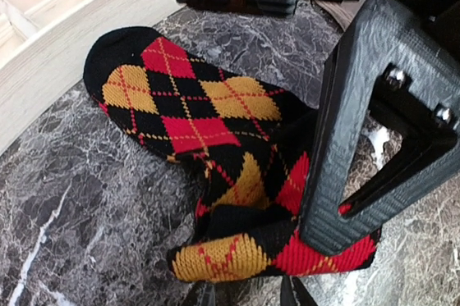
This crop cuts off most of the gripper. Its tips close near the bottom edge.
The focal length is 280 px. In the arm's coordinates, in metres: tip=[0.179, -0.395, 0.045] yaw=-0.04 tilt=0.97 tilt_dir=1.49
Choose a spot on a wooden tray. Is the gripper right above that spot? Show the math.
Wooden tray: at (46, 17)
Where the gripper would land: (242, 298)
Error right in the picture ≈ -0.174 m
Error up in the picture ≈ 0.197 m
Picture right, in the arm's axes = (cos(yaw), sin(yaw)) = (cos(-0.04), sin(-0.04)) = (0.999, -0.040)
Picture up, in the arm's axes = (-sin(yaw), cos(yaw)) = (0.040, 0.999)
Move = error right * picture right + error up * picture up = -0.174 * (0.999, -0.040) + 0.197 * (0.040, 0.999) = (-0.166, 0.204) m
New position = tip + move = (0.179, -0.395) + (-0.166, 0.204) = (0.013, -0.191) m
Distance to move = sqrt((-0.166)^2 + 0.204^2) = 0.263 m
Lined up (within 0.02 m)? 0.263 >= 0.02, so no
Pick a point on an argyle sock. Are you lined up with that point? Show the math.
Argyle sock: at (192, 111)
Where the gripper would land: (242, 298)
Error right in the picture ≈ -0.030 m
Error up in the picture ≈ 0.106 m
Picture right, in the arm's axes = (cos(yaw), sin(yaw)) = (cos(-0.04), sin(-0.04)) = (0.999, -0.040)
Picture up, in the arm's axes = (-sin(yaw), cos(yaw)) = (0.040, 0.999)
Move = error right * picture right + error up * picture up = -0.030 * (0.999, -0.040) + 0.106 * (0.040, 0.999) = (-0.026, 0.107) m
New position = tip + move = (0.179, -0.395) + (-0.026, 0.107) = (0.153, -0.288) m
Distance to move = sqrt((-0.026)^2 + 0.107^2) = 0.110 m
Lined up (within 0.02 m)? 0.110 >= 0.02, so no
